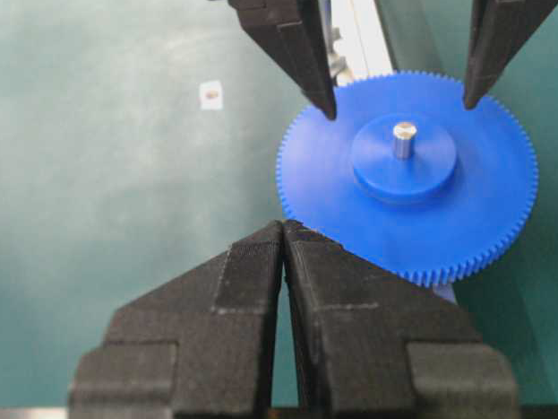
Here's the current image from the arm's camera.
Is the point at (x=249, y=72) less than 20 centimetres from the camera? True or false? false
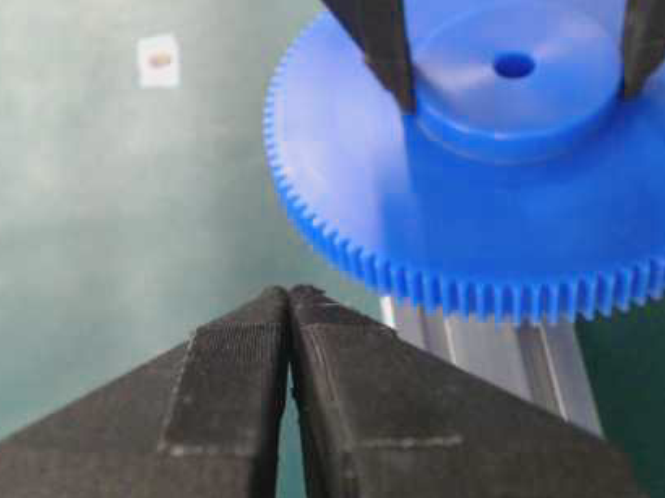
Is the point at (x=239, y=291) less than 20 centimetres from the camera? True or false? false
